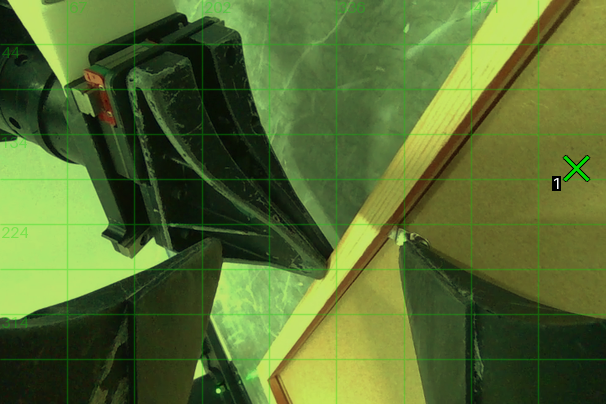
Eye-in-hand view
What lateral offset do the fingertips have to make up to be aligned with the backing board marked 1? right by 3.0 inches
